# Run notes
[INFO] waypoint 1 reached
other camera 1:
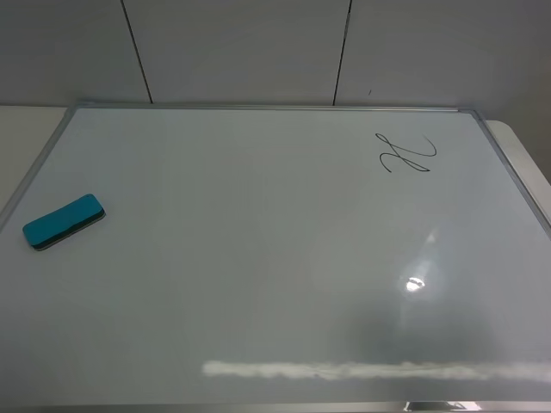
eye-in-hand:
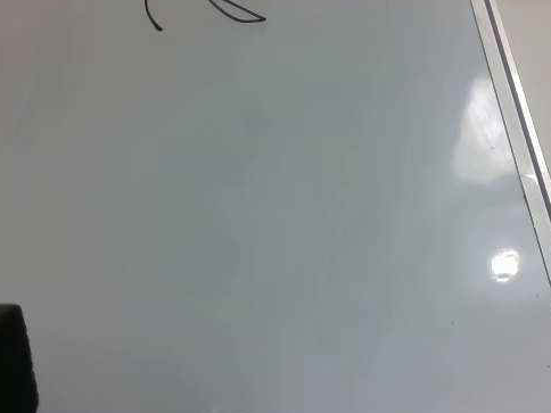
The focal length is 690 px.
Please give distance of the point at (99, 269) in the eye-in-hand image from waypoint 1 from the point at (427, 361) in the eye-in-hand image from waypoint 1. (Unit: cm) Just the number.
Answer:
20
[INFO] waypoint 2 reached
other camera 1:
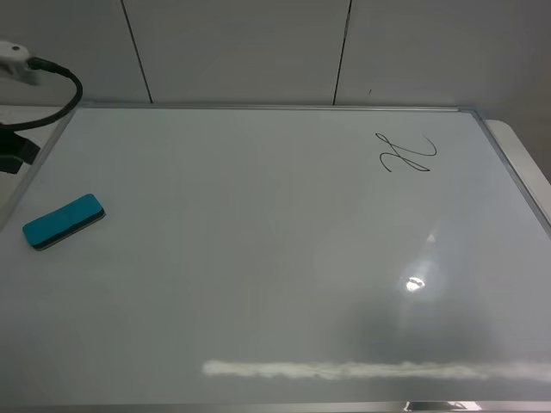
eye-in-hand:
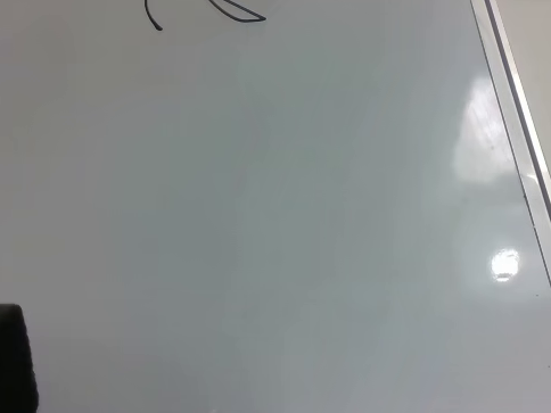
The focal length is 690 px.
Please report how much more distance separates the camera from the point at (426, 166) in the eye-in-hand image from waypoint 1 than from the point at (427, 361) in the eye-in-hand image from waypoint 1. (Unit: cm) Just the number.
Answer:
8
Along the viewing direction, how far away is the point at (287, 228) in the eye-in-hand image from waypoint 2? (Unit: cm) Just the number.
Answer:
45
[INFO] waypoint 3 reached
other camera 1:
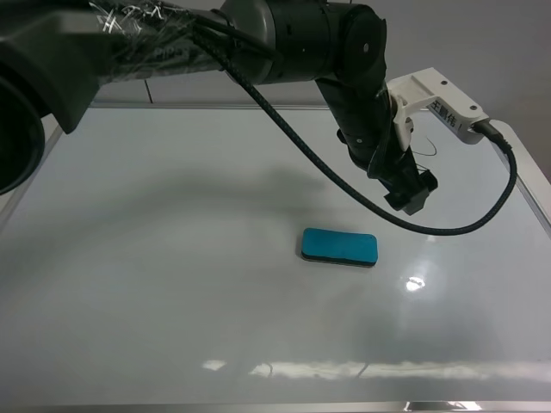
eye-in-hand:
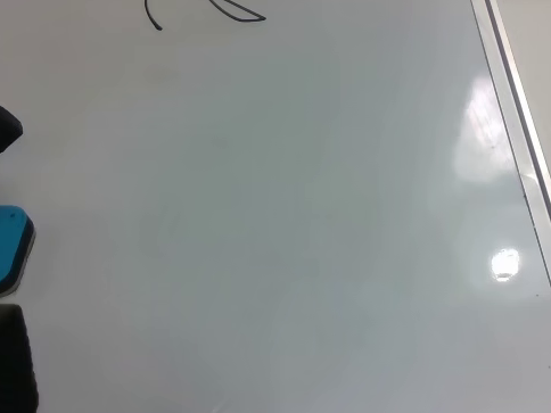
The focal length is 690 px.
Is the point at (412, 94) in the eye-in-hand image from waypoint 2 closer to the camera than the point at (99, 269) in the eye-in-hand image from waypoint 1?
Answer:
No
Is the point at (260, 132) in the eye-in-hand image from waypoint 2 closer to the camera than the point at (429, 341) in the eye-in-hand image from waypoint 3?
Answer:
No
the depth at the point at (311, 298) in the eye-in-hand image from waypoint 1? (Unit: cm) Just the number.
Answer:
42
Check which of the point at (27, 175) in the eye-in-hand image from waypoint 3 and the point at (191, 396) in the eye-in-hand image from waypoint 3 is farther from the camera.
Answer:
point at (27, 175) in the eye-in-hand image from waypoint 3
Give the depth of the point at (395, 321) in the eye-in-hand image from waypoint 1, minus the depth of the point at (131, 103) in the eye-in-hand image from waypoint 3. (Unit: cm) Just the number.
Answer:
-10
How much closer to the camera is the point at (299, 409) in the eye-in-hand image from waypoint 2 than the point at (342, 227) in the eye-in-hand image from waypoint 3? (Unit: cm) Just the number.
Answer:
7
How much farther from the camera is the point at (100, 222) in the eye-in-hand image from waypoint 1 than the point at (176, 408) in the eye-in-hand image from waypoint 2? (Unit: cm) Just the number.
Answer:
7
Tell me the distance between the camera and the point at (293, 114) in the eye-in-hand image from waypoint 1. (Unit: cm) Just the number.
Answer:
51
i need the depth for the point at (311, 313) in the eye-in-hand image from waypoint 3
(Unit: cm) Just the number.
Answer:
41
